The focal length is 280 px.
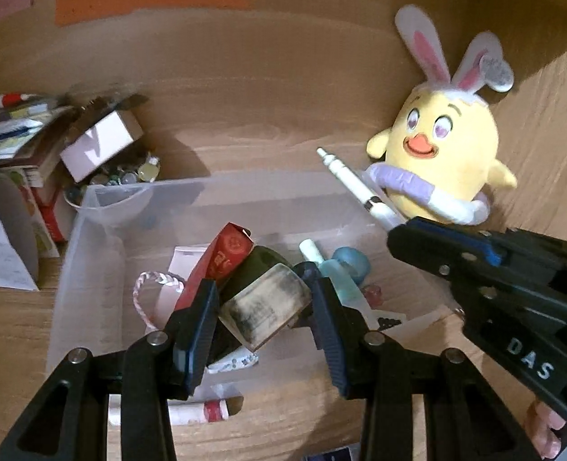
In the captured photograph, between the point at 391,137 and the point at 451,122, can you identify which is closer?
the point at 451,122

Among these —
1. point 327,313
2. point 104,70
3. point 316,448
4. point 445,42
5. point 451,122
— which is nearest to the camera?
point 327,313

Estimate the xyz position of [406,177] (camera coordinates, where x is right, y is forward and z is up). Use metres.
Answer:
(0.134, 0.277, 0.056)

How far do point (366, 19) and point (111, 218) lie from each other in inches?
13.93

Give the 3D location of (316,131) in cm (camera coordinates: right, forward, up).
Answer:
(4.4, 35.0, 12.9)

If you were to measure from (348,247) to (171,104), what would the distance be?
0.796ft

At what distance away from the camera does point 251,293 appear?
12.3 cm

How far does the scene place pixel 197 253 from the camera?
0.26 meters

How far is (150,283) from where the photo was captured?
21.0 centimetres

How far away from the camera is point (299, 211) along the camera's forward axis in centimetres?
27.5

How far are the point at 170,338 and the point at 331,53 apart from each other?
326 millimetres

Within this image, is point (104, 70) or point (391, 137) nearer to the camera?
point (104, 70)

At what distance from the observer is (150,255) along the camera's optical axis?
0.801 ft

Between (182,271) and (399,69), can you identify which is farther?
(399,69)

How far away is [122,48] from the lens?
20.2cm

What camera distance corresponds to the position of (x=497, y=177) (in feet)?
0.77

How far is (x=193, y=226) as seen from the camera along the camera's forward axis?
9.78 inches

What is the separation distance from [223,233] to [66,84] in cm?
24.7

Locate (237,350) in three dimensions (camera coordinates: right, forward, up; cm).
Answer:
(-3.1, 18.0, -8.4)

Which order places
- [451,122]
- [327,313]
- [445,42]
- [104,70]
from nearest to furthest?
[327,313], [104,70], [451,122], [445,42]

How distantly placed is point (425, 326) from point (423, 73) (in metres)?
0.35

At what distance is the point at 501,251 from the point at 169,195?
23.6 cm

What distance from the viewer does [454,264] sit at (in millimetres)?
106
